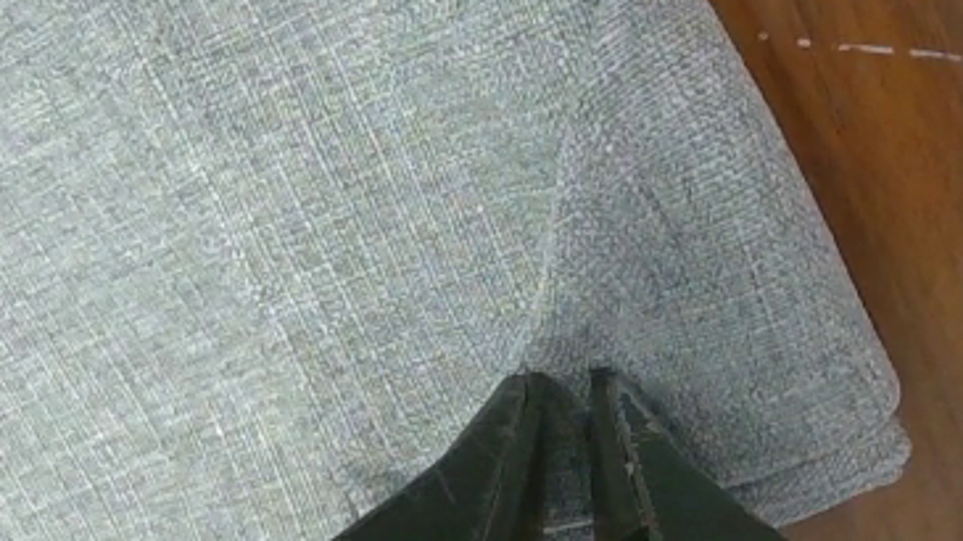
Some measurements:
The grey cloth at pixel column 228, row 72 appears at a camera distance of 14cm.
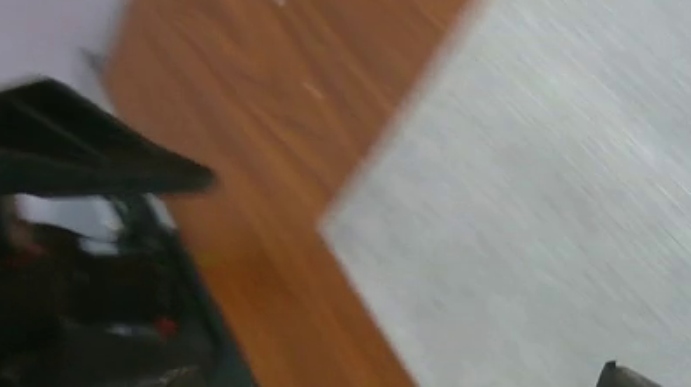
The grey cloth at pixel column 655, row 167 appears at a camera distance of 28cm.
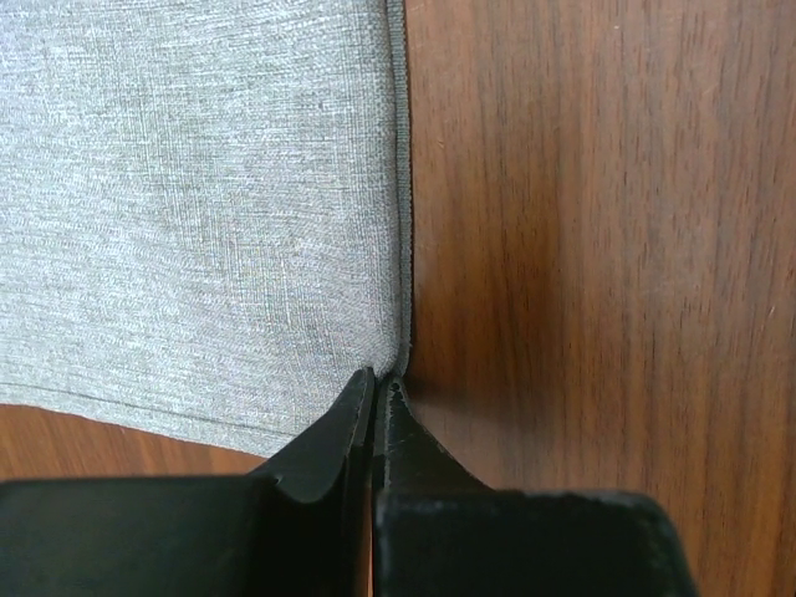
The grey cloth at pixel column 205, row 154 appears at a camera distance of 14cm.
